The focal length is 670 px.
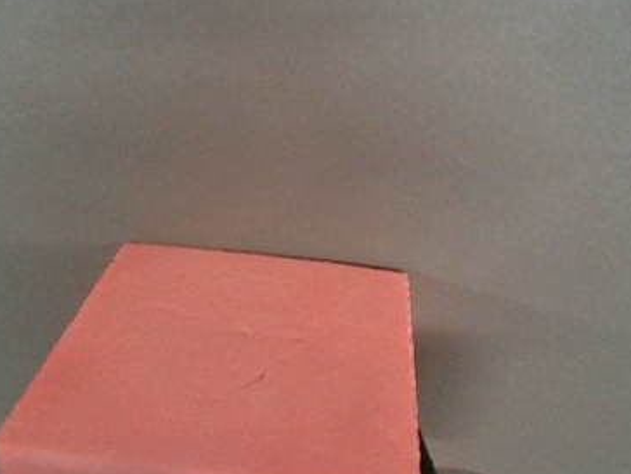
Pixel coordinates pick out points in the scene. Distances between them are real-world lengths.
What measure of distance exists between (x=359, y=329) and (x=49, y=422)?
0.177 ft

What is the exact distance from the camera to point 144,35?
0.396ft

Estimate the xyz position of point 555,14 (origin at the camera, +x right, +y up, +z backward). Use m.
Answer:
(0.041, 0.038, -0.113)

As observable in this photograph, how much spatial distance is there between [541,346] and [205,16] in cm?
10.0

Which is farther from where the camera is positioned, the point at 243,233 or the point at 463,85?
the point at 243,233

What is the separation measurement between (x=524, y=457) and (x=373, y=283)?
0.069 metres

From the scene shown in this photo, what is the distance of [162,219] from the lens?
0.466 feet

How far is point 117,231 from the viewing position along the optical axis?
5.69 inches

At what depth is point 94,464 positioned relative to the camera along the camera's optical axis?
95 millimetres

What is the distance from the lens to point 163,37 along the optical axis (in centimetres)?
12.1

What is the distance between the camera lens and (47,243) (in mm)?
148

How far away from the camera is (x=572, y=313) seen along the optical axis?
0.146 meters

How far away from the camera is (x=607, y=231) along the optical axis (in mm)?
135

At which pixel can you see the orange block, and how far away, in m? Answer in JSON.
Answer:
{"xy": [222, 440], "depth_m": 0.099}

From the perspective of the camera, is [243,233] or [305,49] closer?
[305,49]

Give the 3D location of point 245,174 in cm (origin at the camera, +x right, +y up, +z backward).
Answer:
(-1.4, 1.3, -13.5)

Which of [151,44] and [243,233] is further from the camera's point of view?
[243,233]
